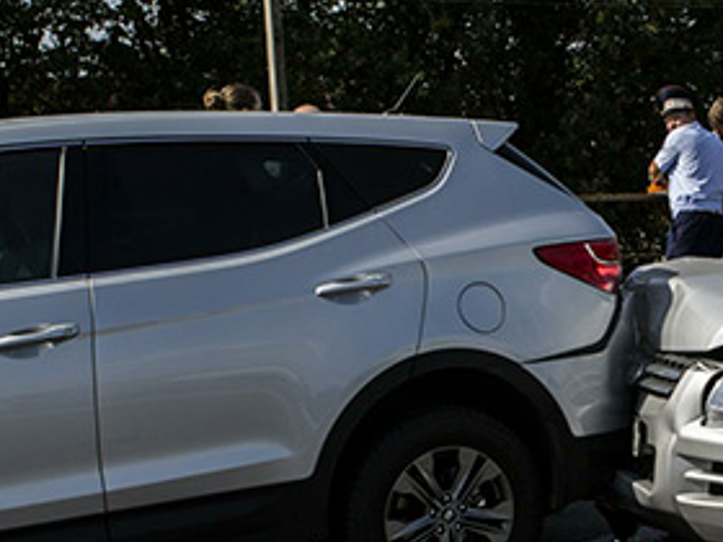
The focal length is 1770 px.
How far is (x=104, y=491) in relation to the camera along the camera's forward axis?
587 centimetres

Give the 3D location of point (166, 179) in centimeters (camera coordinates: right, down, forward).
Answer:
(-65, -31, 625)

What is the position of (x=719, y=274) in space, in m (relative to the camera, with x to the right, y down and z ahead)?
(1.38, 0.01, 6.77)

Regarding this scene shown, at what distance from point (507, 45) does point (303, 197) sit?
144 ft

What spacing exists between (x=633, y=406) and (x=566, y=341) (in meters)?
0.38

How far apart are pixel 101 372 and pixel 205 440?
405mm

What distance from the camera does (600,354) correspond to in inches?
259

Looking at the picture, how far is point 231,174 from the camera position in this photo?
634cm

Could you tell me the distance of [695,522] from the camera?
19.9 ft

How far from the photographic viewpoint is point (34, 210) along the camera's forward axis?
6.09 m

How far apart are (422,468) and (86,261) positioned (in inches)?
53.0

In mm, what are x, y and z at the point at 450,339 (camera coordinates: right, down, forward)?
(318, 243, 6311)

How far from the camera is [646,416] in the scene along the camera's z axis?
21.0 ft

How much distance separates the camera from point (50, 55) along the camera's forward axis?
45038 mm

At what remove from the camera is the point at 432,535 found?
249 inches

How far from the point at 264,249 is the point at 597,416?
4.54 ft

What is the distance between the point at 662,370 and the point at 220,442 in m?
1.64

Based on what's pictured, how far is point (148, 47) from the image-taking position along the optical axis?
46800mm
